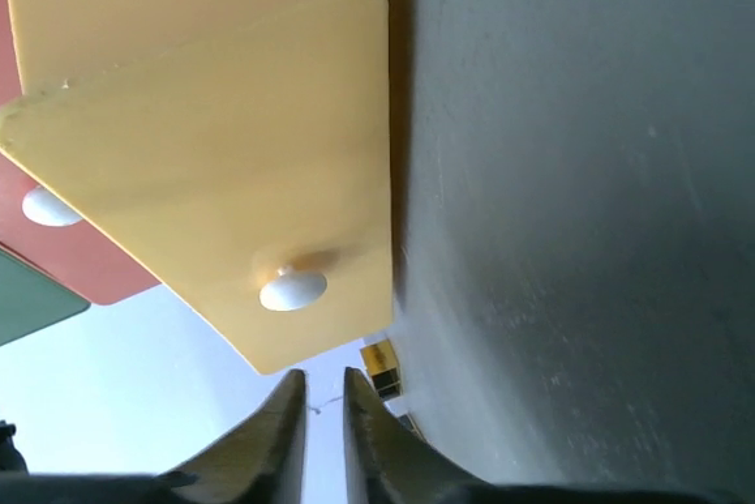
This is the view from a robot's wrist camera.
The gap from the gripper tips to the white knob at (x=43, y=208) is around 0.119m.
